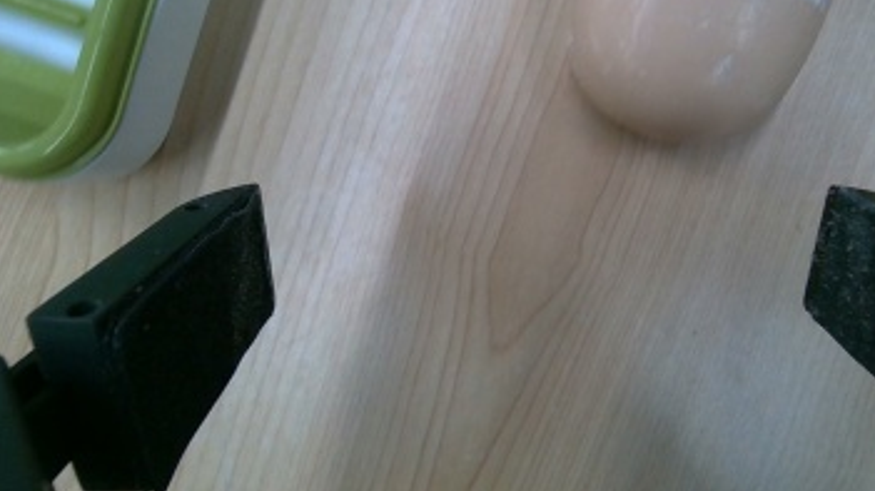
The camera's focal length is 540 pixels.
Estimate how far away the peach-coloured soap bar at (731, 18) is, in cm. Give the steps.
Actual size ≈ 5.4 cm
Opposite edges: (574, 18), (823, 18)
Apparent size = 823 − 574 = 249 px
Distance from the camera = focal length × actual size ÷ apparent size = 540 × 5.4 ÷ 249 = 11.7 cm
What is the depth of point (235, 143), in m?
0.148
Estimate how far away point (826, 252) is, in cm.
8.7
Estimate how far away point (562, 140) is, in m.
0.144
